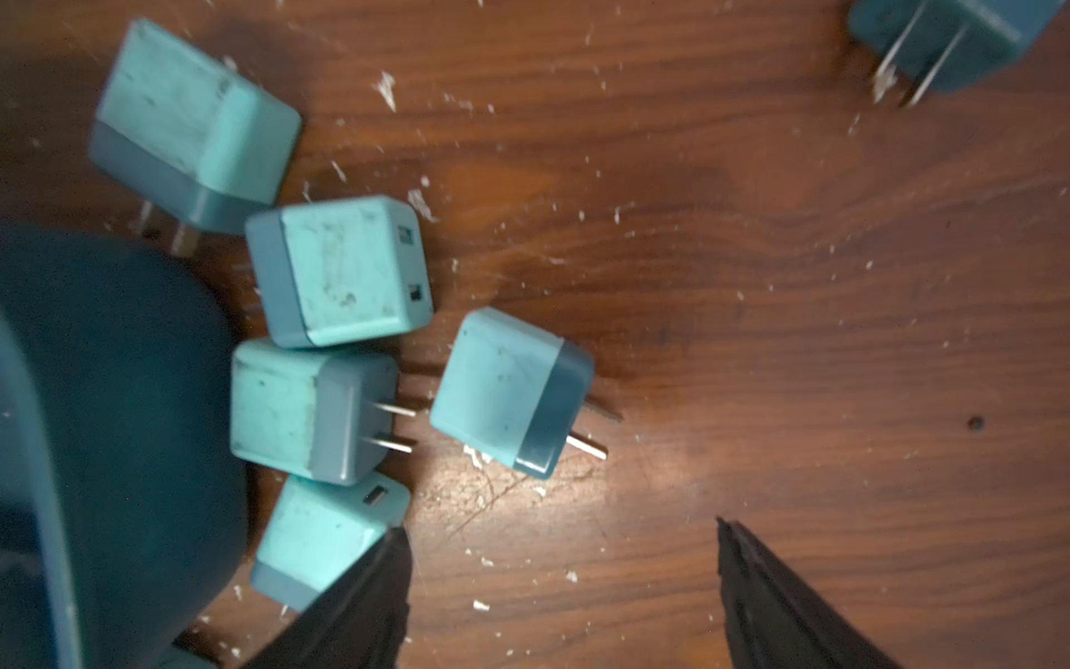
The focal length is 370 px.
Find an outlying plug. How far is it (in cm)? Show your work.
Position in the image: (512, 391)
Opposite edges: (502, 462), (557, 336)
Apparent span = sqrt((557 - 502)**2 + (462 - 336)**2) = 137 px
Actual span ~ 4.1 cm
Depth = focal length * actual span / apparent span = 370 * 4.1 / 137 = 11.1 cm
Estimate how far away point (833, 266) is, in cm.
13.3
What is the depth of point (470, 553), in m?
0.162
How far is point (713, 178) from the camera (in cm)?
13.1
